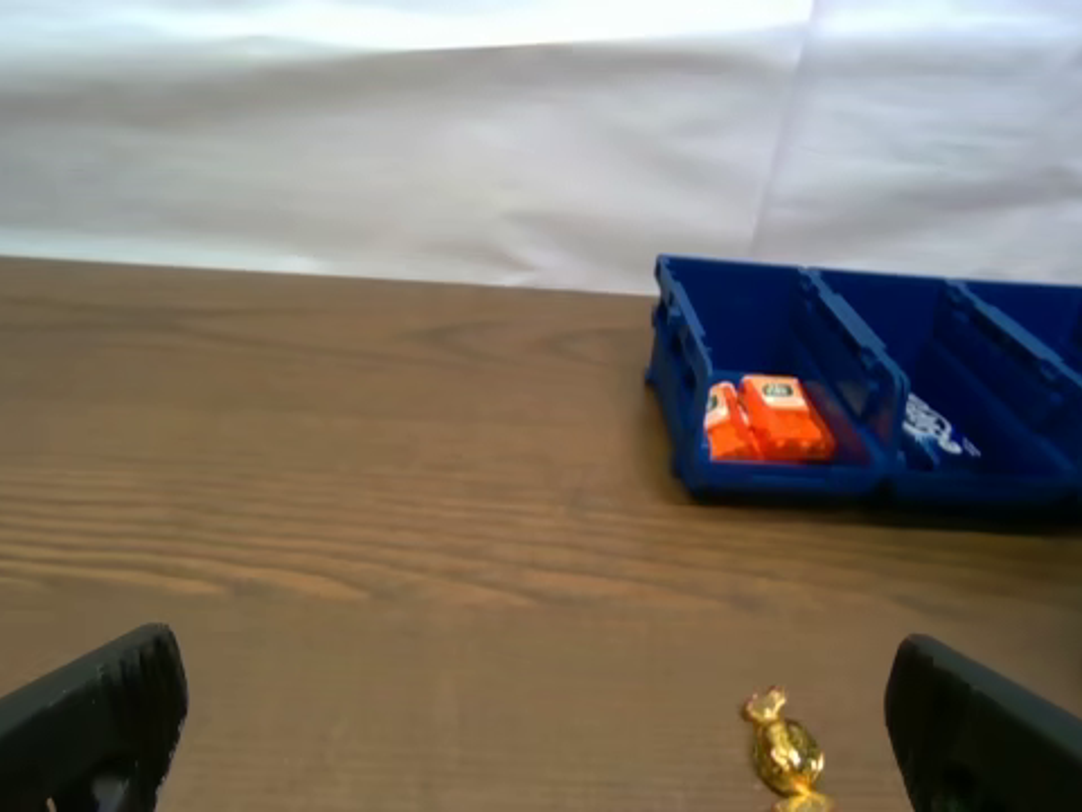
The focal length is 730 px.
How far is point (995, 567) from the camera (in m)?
0.364
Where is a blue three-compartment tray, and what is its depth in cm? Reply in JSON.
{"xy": [1004, 337], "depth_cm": 41.3}
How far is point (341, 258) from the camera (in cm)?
58.8
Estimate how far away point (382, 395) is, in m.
0.457
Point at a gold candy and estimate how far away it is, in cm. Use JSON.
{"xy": [785, 745], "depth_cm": 25.8}
